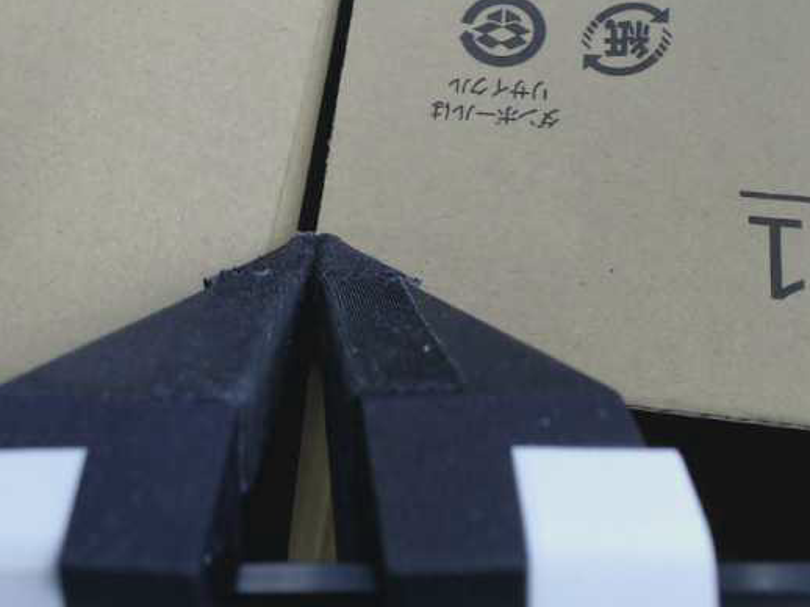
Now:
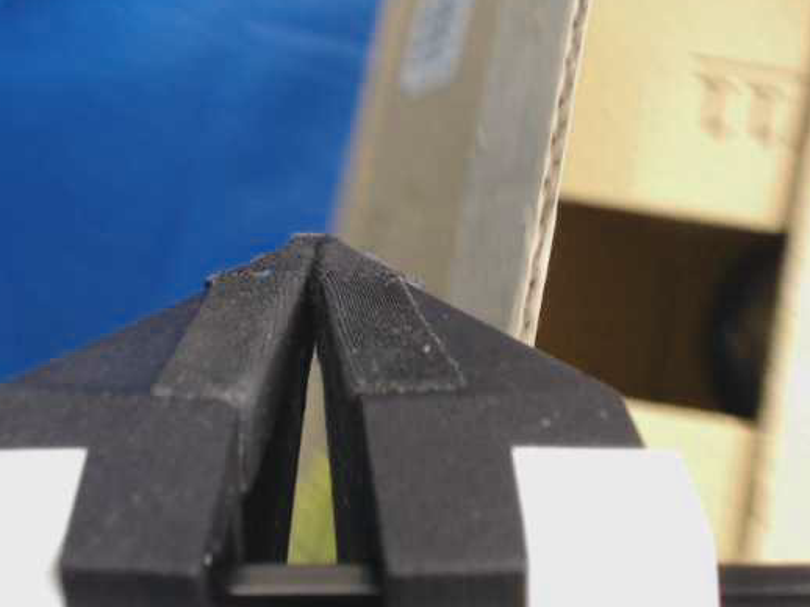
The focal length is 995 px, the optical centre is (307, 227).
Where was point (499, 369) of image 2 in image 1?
on the gripper
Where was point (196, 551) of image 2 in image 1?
on the gripper
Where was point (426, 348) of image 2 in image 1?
on the gripper
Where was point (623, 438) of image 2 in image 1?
on the gripper
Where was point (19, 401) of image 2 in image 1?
on the gripper
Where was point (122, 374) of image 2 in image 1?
on the gripper
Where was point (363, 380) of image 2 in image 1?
on the gripper
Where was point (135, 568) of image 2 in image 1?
on the gripper
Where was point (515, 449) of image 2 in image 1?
on the gripper
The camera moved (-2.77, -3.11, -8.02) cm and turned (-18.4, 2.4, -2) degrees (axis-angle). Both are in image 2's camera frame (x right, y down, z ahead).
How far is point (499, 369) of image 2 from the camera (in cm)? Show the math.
In image 1: it moves with the camera, so can't triangulate
Depth ~ 8.7 cm
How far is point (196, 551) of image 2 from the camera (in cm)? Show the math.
In image 1: it moves with the camera, so can't triangulate
Depth ~ 6.4 cm
